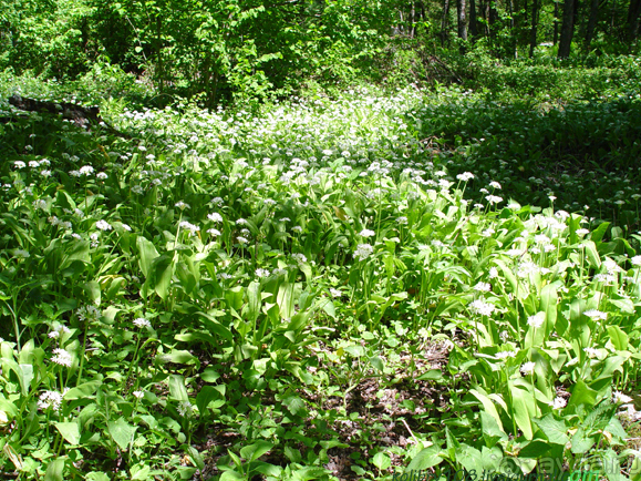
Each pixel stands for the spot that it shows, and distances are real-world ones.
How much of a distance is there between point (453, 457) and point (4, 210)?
10.8ft

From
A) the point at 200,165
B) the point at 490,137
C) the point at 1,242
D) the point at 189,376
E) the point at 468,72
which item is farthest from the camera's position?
the point at 468,72

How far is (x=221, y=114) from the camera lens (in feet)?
26.9

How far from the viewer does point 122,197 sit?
3.86 m

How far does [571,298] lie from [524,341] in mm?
537

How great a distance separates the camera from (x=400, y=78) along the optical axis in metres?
11.2

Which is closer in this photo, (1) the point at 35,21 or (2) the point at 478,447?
(2) the point at 478,447

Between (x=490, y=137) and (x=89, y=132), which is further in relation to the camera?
(x=490, y=137)

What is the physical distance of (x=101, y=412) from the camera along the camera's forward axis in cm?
175

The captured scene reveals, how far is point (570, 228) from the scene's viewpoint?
3599 mm

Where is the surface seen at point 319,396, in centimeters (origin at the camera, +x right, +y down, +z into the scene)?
(-1, 77, 230)

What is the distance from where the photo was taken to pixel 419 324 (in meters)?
2.82

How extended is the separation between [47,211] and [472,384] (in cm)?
285

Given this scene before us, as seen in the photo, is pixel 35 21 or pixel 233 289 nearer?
pixel 233 289

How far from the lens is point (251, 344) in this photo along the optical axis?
243cm

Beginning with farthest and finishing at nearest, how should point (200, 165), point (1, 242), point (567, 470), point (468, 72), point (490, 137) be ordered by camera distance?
point (468, 72)
point (490, 137)
point (200, 165)
point (1, 242)
point (567, 470)

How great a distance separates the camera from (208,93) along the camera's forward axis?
9137 millimetres

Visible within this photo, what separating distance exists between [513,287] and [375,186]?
6.33 feet

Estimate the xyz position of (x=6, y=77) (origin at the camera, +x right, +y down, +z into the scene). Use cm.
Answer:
(-938, -487, 1375)

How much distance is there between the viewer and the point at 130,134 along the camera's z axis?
19.3 ft

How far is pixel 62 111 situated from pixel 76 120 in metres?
0.40

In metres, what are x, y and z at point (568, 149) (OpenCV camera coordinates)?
(3.49, -1.29, 6.56)

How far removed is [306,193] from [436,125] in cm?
401
